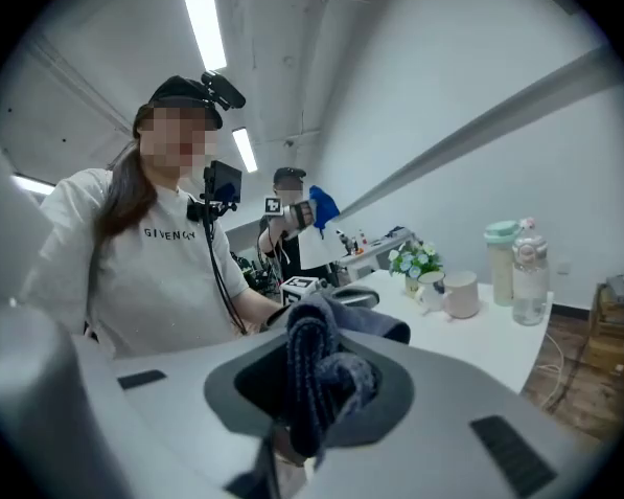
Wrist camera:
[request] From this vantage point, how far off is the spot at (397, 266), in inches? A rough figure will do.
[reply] 19 inches
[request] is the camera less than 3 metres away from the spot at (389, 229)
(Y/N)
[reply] Y
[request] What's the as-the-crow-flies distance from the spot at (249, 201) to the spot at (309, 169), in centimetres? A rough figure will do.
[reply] 189 centimetres
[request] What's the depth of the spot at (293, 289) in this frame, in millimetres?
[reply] 314 millimetres
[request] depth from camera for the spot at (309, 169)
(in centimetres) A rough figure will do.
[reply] 395 centimetres
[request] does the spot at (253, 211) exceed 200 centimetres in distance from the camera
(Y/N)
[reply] Y
